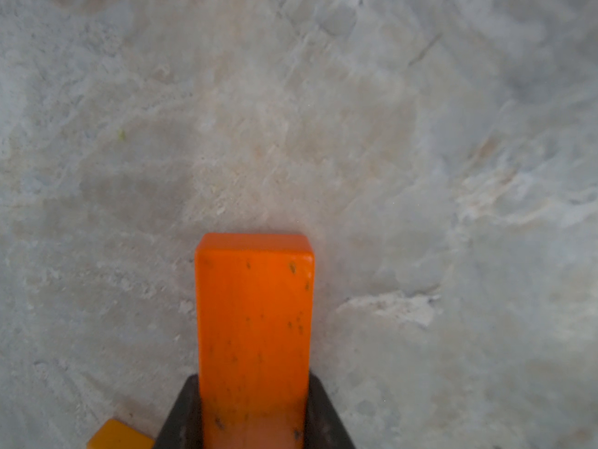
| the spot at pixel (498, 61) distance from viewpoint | 72mm. |
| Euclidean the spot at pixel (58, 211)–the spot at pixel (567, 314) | 154mm. |
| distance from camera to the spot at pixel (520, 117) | 74mm. |
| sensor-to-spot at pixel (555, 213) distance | 78mm. |
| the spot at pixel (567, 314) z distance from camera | 83mm. |
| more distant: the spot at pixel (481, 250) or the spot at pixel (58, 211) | The spot at pixel (58, 211). |
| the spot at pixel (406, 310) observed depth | 89mm. |
